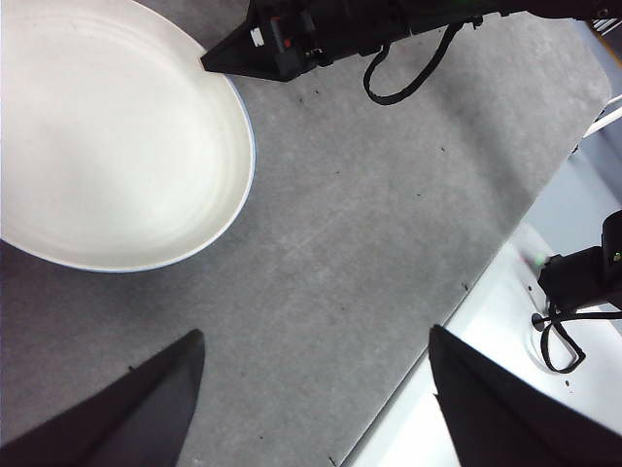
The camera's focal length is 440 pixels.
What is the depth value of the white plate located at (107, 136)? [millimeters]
297 mm
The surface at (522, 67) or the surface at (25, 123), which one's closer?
The surface at (25, 123)
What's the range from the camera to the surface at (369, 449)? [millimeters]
342 mm
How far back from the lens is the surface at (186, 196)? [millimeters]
314 mm
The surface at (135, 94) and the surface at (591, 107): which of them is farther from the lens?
The surface at (591, 107)
